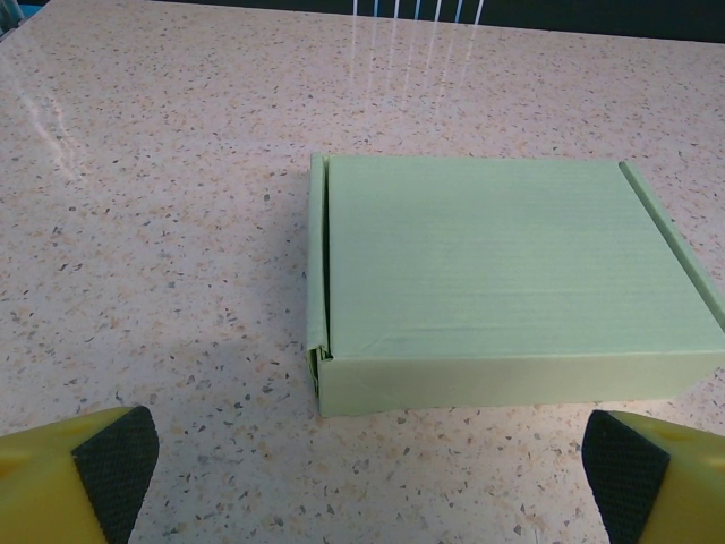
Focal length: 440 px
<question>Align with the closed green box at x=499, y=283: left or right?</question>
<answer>right</answer>
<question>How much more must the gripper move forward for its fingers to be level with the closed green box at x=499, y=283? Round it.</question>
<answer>0.07 metres</answer>
